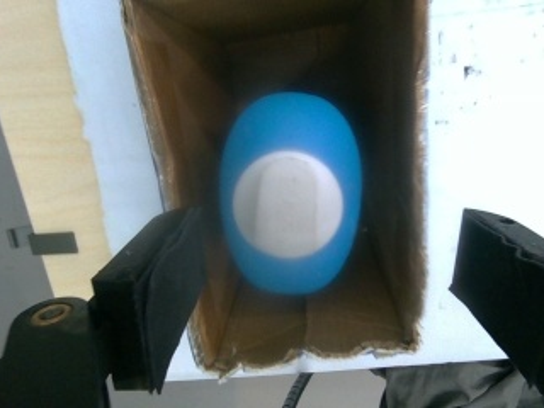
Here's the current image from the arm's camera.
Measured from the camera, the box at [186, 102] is 6.6 inches away.
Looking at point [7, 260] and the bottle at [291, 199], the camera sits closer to the bottle at [291, 199].
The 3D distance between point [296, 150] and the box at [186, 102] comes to 3.0 inches.
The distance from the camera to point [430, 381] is 17.0 inches.
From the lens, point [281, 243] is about 4.7 inches away.
